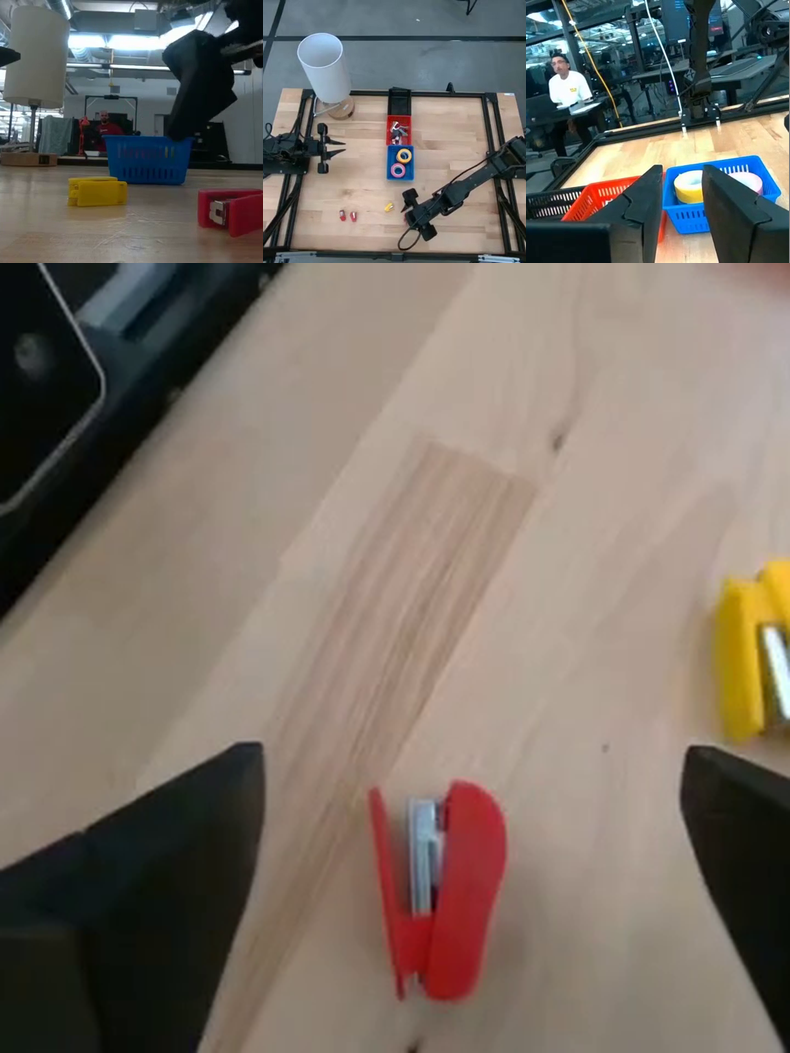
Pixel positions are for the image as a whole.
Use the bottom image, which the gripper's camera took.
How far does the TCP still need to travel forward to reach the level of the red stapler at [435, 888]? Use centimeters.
~1.3 centimeters
